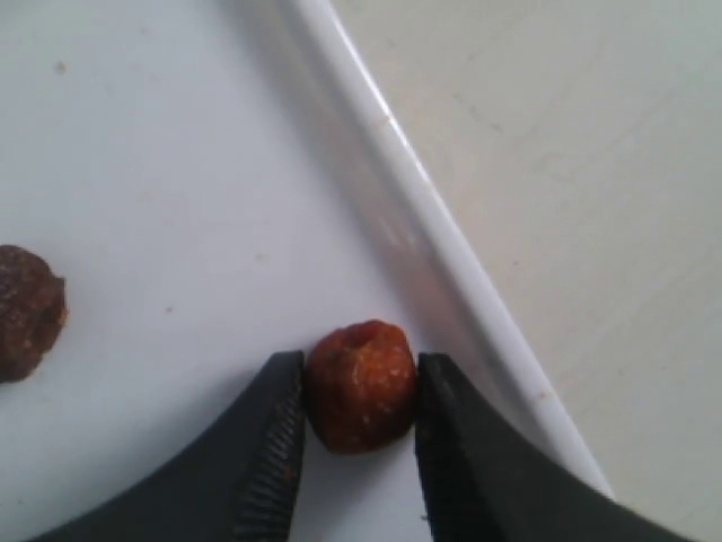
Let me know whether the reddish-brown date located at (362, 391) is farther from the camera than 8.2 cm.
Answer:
yes
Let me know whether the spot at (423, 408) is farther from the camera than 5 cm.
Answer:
yes
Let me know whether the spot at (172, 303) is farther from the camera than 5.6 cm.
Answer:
yes
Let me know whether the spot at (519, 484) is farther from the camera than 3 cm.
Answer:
yes
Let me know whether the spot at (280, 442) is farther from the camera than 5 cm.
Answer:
yes
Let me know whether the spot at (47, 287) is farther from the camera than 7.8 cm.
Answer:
yes
